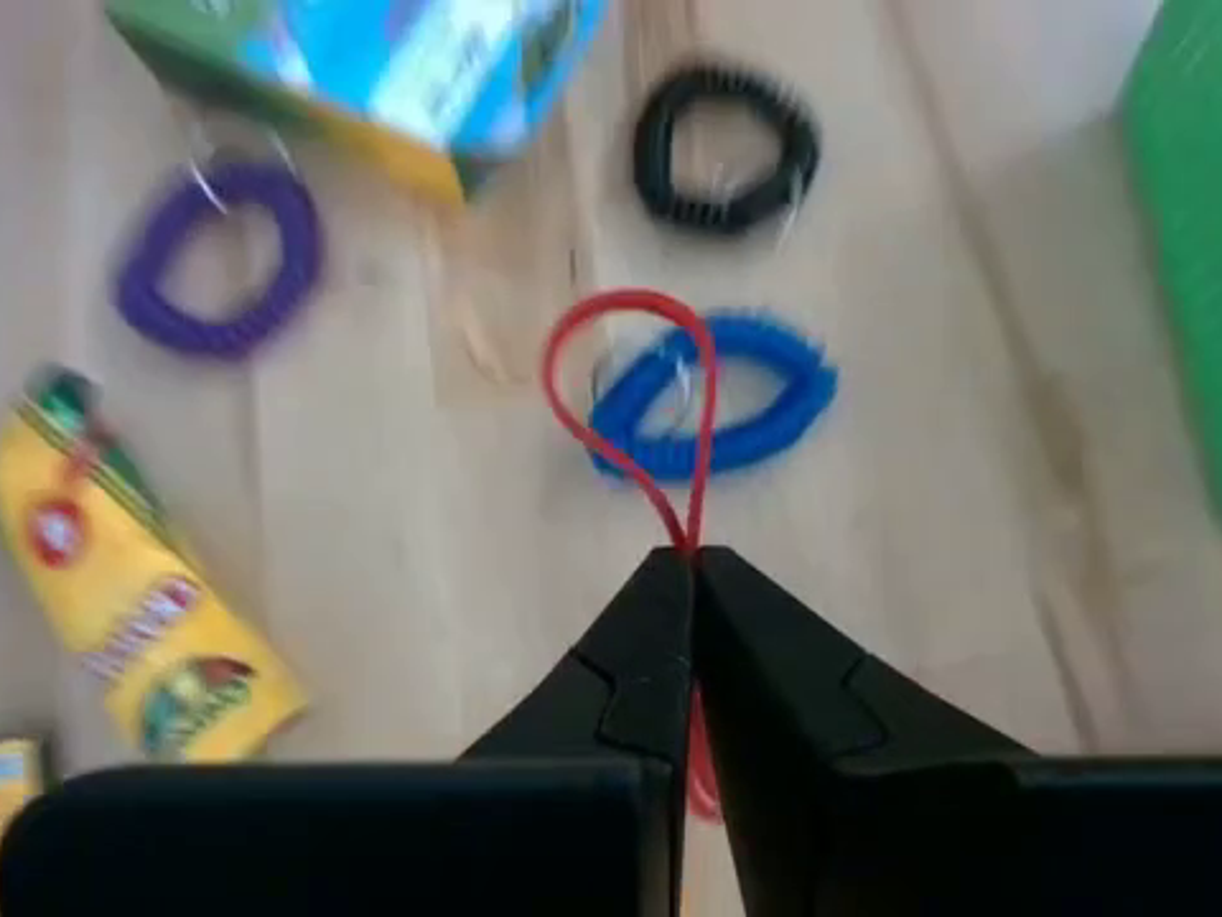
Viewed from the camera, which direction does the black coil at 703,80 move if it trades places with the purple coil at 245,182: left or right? left
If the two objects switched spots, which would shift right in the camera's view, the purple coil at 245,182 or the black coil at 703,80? the purple coil
